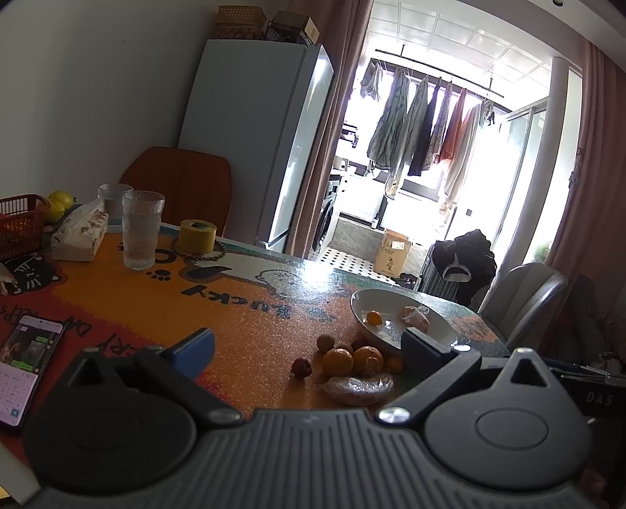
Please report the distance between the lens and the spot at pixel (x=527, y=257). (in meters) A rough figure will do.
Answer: Looks like 1.44 meters.
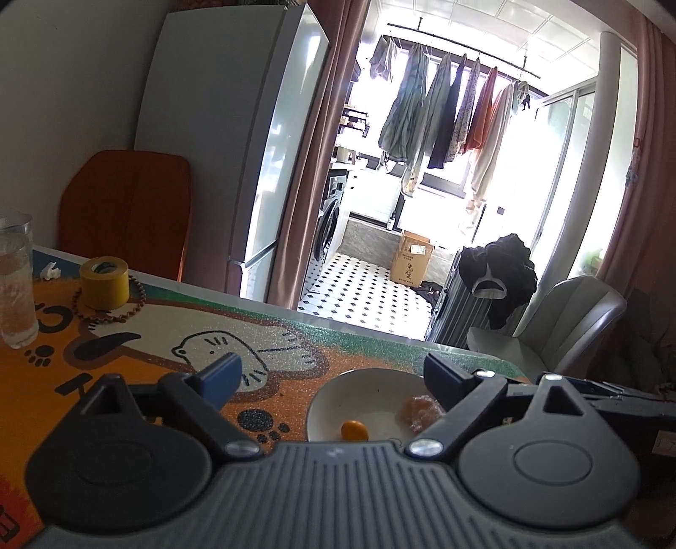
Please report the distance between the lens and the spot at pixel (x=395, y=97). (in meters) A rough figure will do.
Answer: Looks like 1.98 meters.
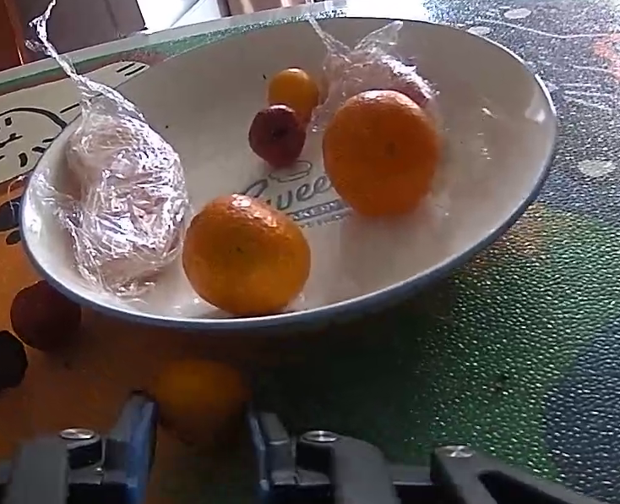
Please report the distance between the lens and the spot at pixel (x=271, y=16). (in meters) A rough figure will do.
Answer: Looks like 0.44 meters.
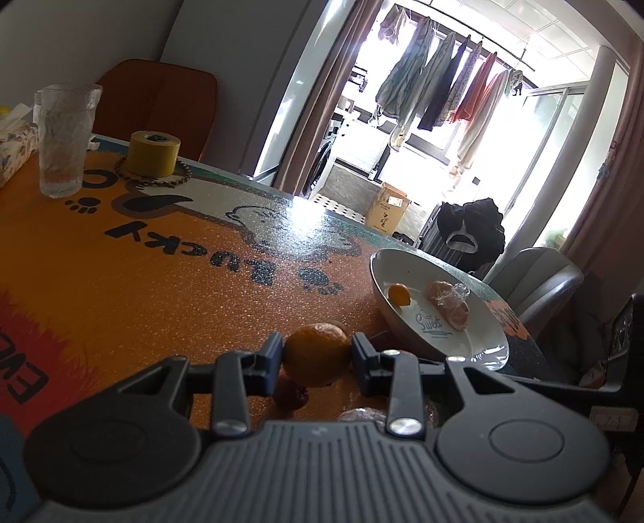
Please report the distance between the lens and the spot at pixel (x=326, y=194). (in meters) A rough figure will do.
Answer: Looks like 3.00 meters.
